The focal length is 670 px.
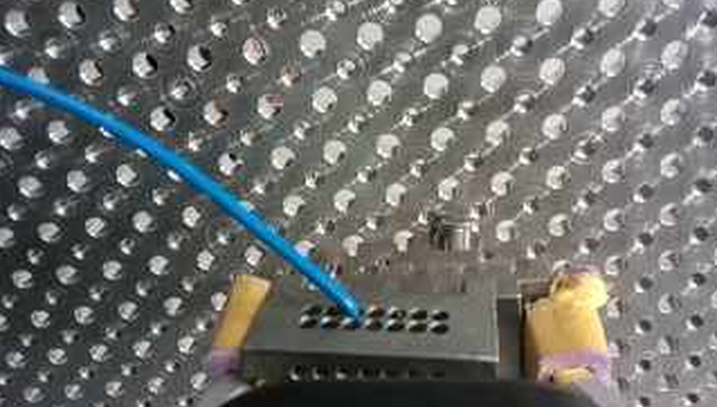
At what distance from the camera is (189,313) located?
292 millimetres

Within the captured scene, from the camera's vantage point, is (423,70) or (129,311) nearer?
(423,70)

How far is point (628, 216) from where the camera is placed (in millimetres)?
253

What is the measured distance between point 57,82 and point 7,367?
0.141 m

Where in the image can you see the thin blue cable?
(151, 147)

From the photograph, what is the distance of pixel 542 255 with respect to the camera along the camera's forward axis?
0.263 metres

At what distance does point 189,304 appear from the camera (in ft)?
0.951

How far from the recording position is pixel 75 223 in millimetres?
277

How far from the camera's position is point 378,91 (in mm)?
241

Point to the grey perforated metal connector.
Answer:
[374,329]

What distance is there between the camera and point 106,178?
0.876ft

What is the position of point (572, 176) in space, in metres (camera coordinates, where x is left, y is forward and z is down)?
(-0.080, 0.248, -0.010)

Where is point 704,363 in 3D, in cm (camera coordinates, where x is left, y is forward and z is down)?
(-14.6, 27.9, 6.8)

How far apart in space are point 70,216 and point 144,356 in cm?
7.1

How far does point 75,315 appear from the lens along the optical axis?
29.8 centimetres

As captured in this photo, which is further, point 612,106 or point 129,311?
point 129,311

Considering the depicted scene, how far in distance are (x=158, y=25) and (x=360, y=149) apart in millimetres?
82

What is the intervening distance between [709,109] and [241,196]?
0.573ft

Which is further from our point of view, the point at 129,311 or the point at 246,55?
the point at 129,311
